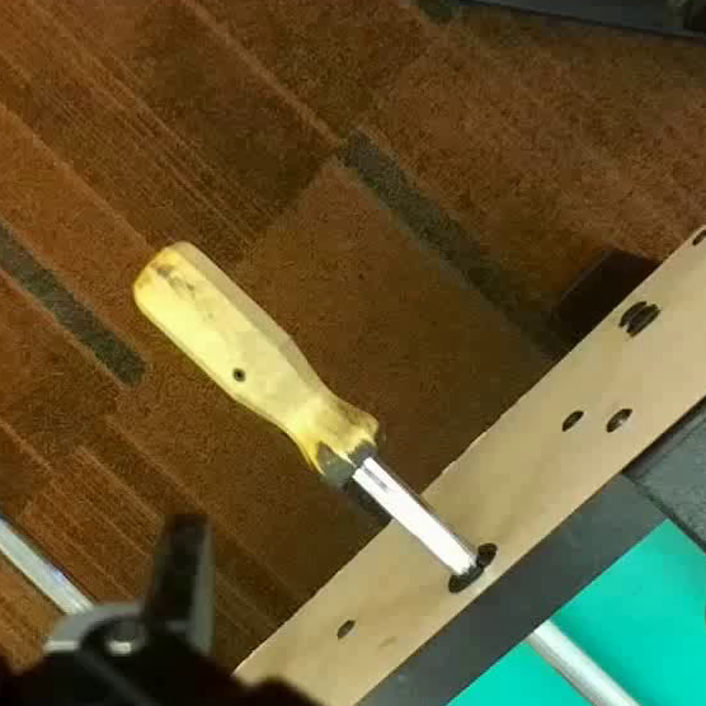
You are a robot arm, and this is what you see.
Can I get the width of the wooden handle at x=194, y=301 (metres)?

0.036 metres.

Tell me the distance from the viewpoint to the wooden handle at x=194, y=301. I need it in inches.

15.6 inches.

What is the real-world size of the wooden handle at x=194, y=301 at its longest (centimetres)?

12.4 centimetres.

